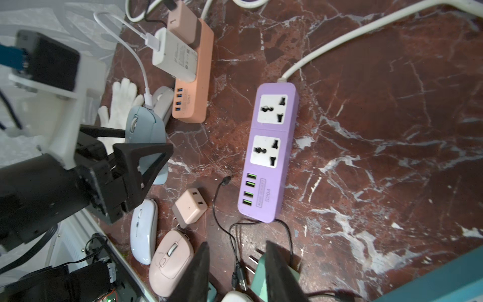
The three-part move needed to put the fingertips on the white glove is 271 mm to the left, 7 mm up and 352 mm forward.
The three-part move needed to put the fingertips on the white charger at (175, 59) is 87 mm to the left, 90 mm up and 204 mm forward.
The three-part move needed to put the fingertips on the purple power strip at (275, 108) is 47 mm to the right, 39 mm up and 147 mm forward.
